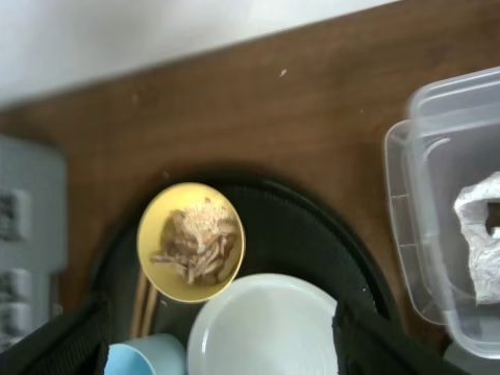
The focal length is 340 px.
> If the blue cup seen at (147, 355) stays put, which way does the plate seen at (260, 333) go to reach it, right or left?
Left.
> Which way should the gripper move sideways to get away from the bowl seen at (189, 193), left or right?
Right.
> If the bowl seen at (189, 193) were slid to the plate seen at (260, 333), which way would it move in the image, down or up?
Down.
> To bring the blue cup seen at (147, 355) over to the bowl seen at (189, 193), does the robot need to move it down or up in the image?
Up.
